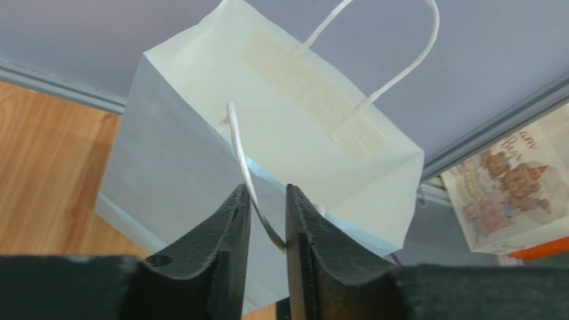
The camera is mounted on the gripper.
1. Need the farther of the point at (x=282, y=269) and the point at (x=89, y=181) from the camera.
My answer is the point at (x=89, y=181).
2. i need the depth for the point at (x=179, y=195)
Somewhere near 29.8 centimetres.
3. How much deeper does the point at (x=130, y=193) sit in the image than the point at (x=205, y=175)?
7.0 centimetres behind.
4. Less than 30 centimetres between the lens and the point at (x=510, y=12)?
nope
5. Less than 5 centimetres between the lens and the point at (x=121, y=284)?
yep
6. Straight-line distance, the point at (x=179, y=195) to the point at (x=282, y=269)?
Roughly 10.8 centimetres.
7. I want to know how far the point at (x=130, y=193) is from the point at (x=121, y=284).
~33.0 centimetres
